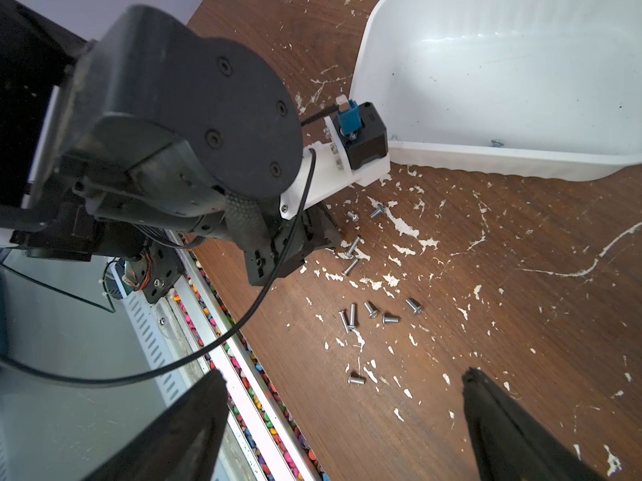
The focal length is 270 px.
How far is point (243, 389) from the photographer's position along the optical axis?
1.073 feet

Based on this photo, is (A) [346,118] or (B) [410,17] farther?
(B) [410,17]

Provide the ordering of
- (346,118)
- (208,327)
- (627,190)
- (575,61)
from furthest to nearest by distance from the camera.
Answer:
(208,327)
(575,61)
(627,190)
(346,118)

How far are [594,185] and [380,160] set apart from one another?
188mm

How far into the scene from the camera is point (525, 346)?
8.46 inches

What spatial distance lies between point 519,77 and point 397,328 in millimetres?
258

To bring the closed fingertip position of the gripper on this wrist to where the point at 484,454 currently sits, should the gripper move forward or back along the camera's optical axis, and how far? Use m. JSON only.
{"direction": "back", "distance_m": 0.021}

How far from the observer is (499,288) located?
0.229 meters

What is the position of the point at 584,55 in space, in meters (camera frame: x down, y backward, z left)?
(-0.157, -0.222, -0.240)

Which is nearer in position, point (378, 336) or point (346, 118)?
point (346, 118)

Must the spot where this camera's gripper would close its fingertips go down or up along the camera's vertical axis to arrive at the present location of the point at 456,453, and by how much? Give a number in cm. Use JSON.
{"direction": "down", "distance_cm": 12.2}

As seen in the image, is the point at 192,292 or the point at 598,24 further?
the point at 192,292

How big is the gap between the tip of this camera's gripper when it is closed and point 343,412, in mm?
210

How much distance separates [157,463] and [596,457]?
28.8 cm

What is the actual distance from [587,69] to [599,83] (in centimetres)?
1.6

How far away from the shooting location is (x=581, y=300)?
0.665ft

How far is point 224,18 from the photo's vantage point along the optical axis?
0.454m

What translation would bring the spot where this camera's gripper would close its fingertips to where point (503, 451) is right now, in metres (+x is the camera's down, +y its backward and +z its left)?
(0.003, 0.029, -0.039)

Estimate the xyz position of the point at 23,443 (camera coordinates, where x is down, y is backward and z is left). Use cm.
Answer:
(30.5, -48.3, 47.6)

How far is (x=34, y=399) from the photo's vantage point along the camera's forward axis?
0.492 m

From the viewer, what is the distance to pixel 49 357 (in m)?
0.492

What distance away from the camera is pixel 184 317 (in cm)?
38.2

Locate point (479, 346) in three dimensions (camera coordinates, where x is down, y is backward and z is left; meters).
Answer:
(0.088, -0.230, -0.140)

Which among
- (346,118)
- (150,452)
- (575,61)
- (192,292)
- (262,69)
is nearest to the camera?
(150,452)

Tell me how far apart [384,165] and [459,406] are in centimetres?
20.4

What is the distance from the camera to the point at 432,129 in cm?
27.5

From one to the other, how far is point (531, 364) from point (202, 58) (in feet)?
0.950
